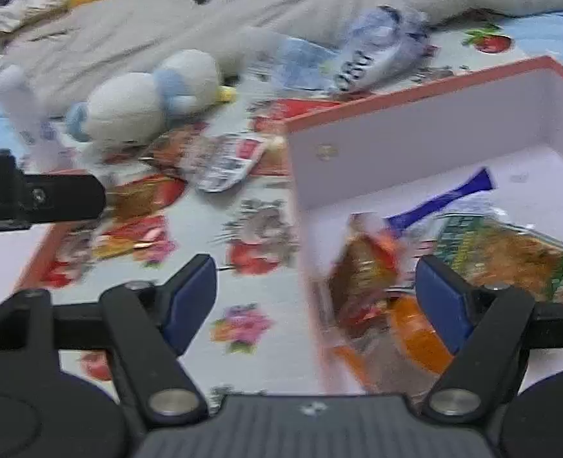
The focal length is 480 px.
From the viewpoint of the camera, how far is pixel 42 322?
3.08 inches

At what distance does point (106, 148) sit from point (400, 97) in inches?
18.84

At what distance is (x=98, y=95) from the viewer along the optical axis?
67.6 cm

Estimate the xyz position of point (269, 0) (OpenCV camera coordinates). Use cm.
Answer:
(-2.7, -42.7, 82.9)

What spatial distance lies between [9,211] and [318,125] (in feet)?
1.251

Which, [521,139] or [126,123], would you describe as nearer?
[521,139]

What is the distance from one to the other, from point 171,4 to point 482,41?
0.735 m

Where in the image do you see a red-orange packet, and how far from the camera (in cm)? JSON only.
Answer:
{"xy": [364, 267], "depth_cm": 39.4}

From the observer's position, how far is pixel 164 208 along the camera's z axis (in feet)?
2.004

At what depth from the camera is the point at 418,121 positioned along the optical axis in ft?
1.567

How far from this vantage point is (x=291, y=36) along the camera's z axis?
0.757m

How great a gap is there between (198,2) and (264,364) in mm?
924

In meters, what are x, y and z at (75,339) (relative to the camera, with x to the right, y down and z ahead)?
(-0.040, 0.023, 0.086)

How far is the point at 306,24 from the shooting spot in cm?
77.2

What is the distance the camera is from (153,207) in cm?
61.5

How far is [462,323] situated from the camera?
0.313 ft

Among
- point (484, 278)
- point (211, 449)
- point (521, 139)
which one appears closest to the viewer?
point (211, 449)

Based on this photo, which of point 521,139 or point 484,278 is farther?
point 521,139
